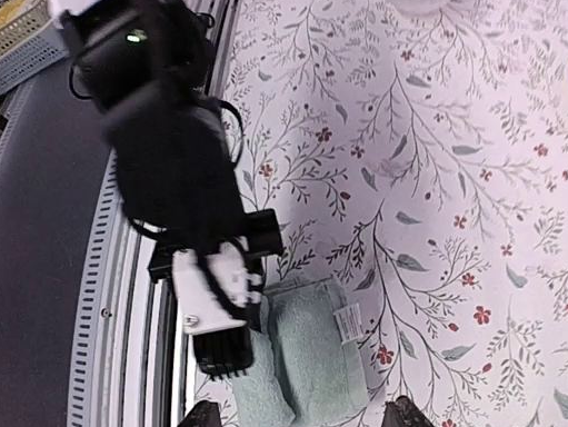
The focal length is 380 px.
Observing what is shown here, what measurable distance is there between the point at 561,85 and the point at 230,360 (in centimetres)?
48.3

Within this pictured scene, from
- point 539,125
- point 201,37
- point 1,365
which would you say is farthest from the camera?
point 1,365

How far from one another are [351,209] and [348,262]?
5.6 centimetres

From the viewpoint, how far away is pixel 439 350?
29.9 centimetres

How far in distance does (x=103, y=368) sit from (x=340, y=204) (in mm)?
321

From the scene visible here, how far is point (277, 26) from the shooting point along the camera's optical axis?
533 millimetres

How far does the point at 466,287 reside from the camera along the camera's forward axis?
31.5 cm

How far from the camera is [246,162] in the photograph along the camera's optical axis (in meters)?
0.435

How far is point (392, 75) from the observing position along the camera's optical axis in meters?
0.436

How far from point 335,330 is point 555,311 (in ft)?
0.690

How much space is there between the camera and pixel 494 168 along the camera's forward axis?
1.159 feet

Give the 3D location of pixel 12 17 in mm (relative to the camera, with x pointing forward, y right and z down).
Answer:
(598, -587, -424)

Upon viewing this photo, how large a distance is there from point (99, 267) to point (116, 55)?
0.994ft

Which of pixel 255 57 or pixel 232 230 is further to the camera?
pixel 255 57

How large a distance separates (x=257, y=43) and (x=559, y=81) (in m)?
0.425

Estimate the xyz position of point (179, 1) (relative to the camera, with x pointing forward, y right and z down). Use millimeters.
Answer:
(214, -69, -137)

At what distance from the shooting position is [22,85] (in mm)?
721

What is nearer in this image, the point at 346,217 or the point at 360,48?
the point at 346,217

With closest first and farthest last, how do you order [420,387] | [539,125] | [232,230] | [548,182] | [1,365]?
[232,230] < [420,387] < [548,182] < [539,125] < [1,365]

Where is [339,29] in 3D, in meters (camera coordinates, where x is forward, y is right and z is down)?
(0.496, 0.078, -0.264)

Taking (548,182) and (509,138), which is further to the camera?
(509,138)

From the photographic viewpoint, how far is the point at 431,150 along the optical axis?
1.248 ft

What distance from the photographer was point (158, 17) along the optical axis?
0.203m
